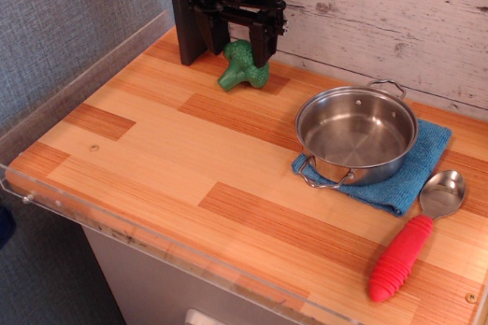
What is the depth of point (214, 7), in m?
0.516
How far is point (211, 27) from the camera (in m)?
0.524
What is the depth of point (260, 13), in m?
0.491
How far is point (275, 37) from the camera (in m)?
0.520
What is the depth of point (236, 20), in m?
0.508
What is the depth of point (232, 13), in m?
0.507
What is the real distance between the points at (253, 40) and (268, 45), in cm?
2.7
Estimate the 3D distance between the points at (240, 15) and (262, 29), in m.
0.030
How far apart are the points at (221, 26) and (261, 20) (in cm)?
6.3
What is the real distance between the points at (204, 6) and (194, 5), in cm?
0.9
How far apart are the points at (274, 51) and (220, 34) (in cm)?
5.5
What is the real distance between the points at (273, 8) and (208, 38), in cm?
8.4
